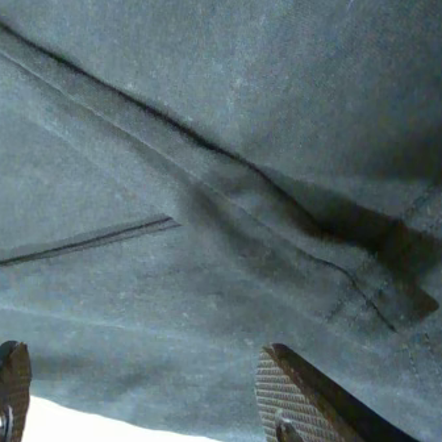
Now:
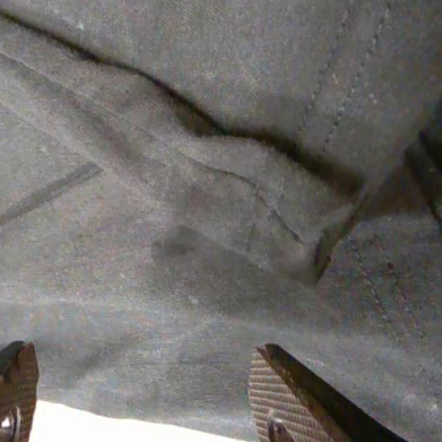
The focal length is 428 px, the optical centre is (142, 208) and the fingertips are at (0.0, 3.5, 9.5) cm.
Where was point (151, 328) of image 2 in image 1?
[197, 355]
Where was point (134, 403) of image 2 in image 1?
[173, 418]
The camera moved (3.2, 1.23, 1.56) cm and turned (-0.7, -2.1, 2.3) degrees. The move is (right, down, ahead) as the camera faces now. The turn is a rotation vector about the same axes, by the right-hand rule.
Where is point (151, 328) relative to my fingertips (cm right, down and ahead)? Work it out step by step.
In image 1: (197, 355)
Lens distortion: small
Without the rotation = (197, 355) rotated by (0.7, 2.1, -2.3) degrees = (219, 347)
Shift in x = 219 - 151 = 68 px
Pixels from centre = 219 - 142 = 77 px
Depth = (focal length × move right - pixels from centre × move ahead) / shift = (428 × 3.2 - 77 × 1.56) / 68 = (1369.6 - 120.12) / 68 = 1249.48 / 68 = 18.4 cm
Right of the camera = (x - centre x) × depth / focal length = (151 - 142) × 18.4 / 428 = 0.4 cm
Down from the camera = (y - centre y) × depth / focal length = (328 - 208) × 18.4 / 428 = 5.2 cm
From the fingertips = (right, down, depth) - fingertips = (0.4, 5.2, 18.4) - (0.0, 3.5, 9.5) = (0.4, 1.7, 8.9) cm
Between the fingers? no
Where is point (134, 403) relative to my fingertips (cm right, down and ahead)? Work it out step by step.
In image 1: (173, 418)
Lens distortion: small
Without the rotation = (173, 418) rotated by (0.7, 2.1, -2.3) degrees = (197, 411)
Shift in x = 197 - 134 = 63 px
Pixels from centre = 197 - 142 = 55 px
Depth = (focal length × move right - pixels from centre × move ahead) / shift = (428 × 3.2 - 55 × 1.56) / 63 = (1369.6 - 85.8) / 63 = 1283.8 / 63 = 20.4 cm
Right of the camera = (x - centre x) × depth / focal length = (134 - 142) × 20.4 / 428 = -0.4 cm
Down from the camera = (y - centre y) × depth / focal length = (403 - 208) × 20.4 / 428 = 9.3 cm
From the fingertips = (right, down, depth) - fingertips = (-0.4, 9.3, 20.4) - (0.0, 3.5, 9.5) = (-0.4, 5.8, 10.9) cm
Between the fingers? no
